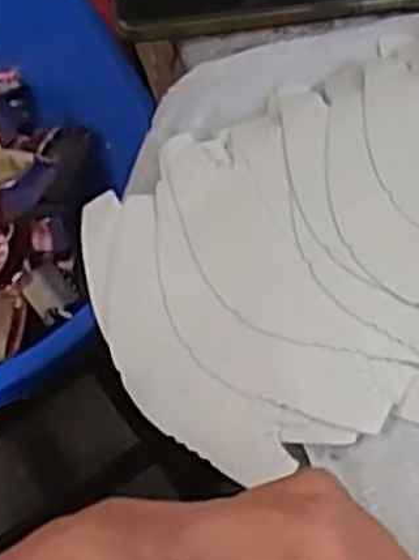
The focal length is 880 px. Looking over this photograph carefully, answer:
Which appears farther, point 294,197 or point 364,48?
point 364,48

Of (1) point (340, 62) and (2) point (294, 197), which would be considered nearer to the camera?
(2) point (294, 197)

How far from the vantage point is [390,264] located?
0.29 meters

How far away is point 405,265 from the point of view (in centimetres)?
28.6

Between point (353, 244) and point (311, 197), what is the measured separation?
0.077ft

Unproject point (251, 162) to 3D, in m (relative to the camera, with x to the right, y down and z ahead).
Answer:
(0.015, -0.043, 0.318)

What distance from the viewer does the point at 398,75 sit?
13.03 inches

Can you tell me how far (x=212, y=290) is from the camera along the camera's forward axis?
30.2 cm

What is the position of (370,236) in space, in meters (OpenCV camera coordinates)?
(0.054, -0.015, 0.292)

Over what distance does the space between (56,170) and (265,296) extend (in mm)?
229

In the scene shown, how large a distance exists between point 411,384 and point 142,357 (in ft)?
0.29

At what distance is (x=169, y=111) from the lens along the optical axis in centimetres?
35.1

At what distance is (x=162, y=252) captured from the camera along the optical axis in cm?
31.5

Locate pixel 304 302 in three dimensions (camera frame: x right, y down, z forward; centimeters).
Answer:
(3.2, 0.7, 29.0)

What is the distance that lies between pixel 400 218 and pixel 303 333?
51mm

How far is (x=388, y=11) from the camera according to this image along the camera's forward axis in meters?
0.36

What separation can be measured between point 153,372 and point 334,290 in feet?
0.22

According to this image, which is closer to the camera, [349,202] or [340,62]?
[349,202]

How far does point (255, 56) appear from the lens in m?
0.35

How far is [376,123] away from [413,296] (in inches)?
2.77

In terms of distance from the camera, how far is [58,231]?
0.49 metres
